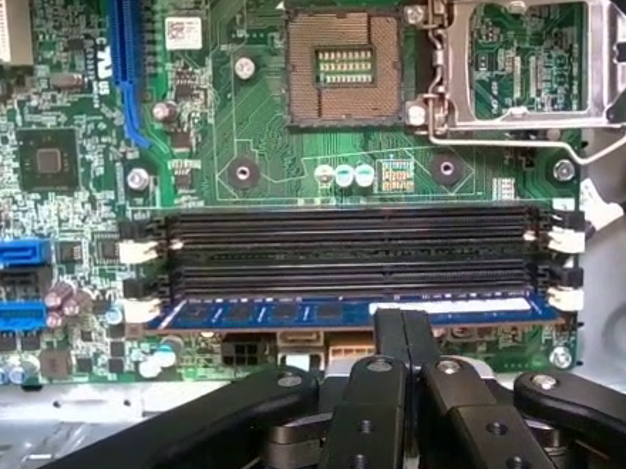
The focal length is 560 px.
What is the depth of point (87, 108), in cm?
20.5
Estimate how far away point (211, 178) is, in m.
0.208
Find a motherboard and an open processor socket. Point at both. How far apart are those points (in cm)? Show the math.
Motherboard: pixel (261, 132), depth ≈ 20.6 cm
Open processor socket: pixel (340, 68), depth ≈ 20.3 cm
Offset in the image plane ≈ 3.7 cm
Depth offset = 20.6 − 20.3 = 0.3 cm
Total distance = √(offset in the image plane² + depth offset²) = √(3.7² + 0.3²) = 3.7 cm
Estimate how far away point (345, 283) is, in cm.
20.6
